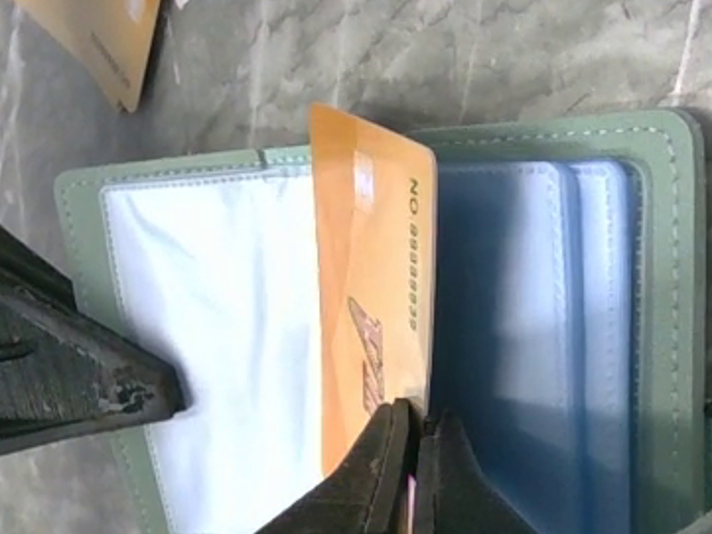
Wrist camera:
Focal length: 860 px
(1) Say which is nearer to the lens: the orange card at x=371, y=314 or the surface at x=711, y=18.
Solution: the surface at x=711, y=18
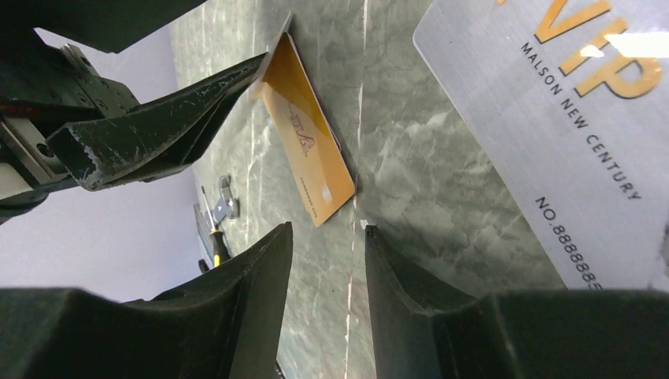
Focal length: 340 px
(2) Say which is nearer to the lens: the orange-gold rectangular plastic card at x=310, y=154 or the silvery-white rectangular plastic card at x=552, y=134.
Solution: the silvery-white rectangular plastic card
